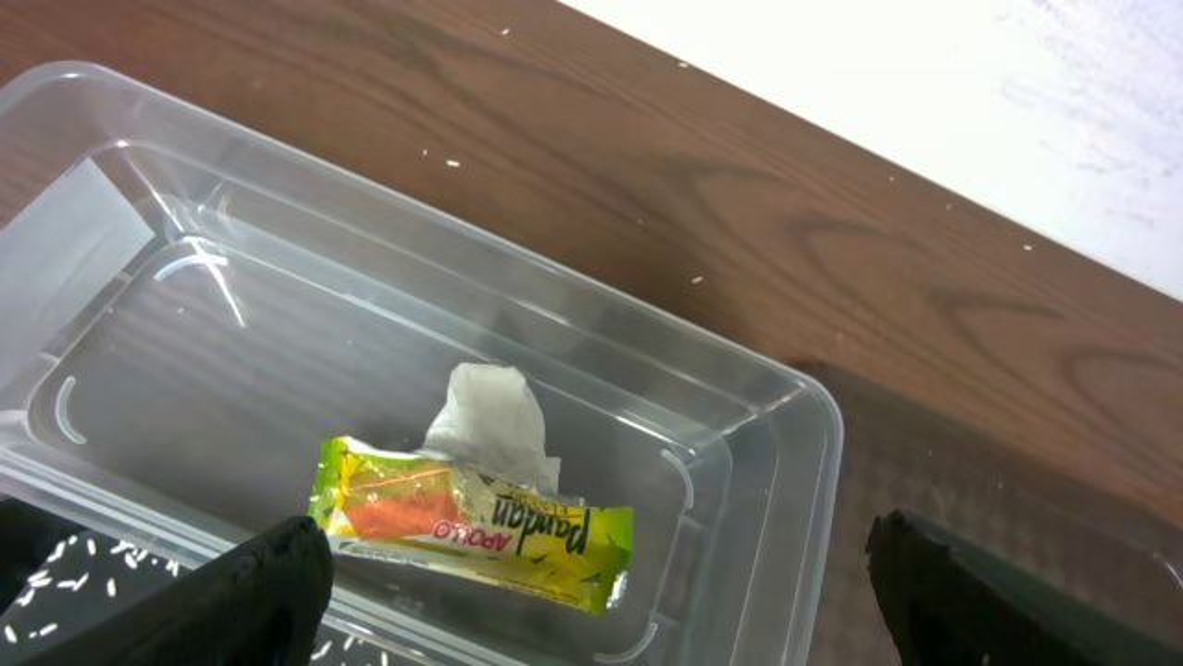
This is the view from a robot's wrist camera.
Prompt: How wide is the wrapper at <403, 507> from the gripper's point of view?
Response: 4.1 cm or so.

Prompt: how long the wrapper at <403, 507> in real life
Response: Best guess, 13.6 cm.

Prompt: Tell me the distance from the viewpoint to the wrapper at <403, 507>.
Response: Somewhere near 24.5 cm.

